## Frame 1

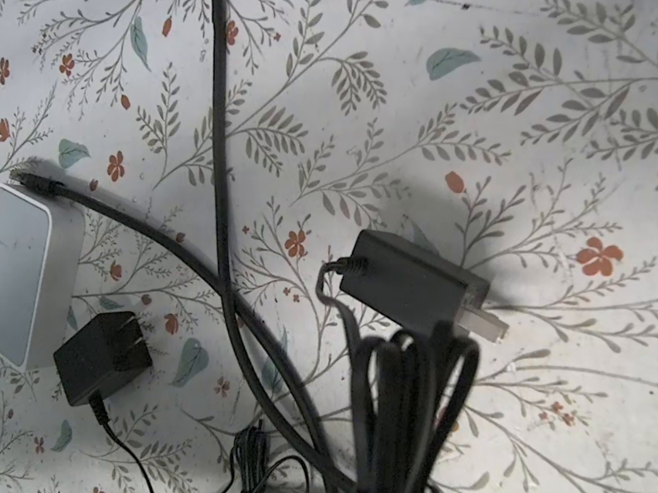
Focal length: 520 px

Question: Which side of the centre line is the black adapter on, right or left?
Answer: left

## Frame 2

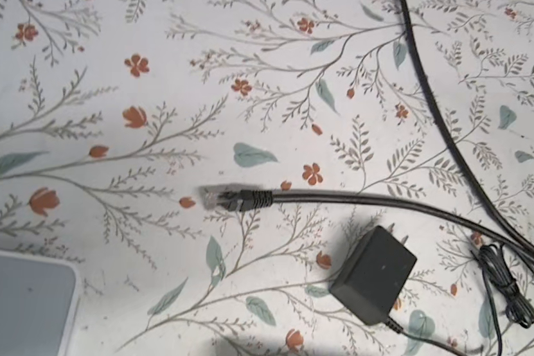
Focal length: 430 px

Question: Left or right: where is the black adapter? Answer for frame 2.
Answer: right

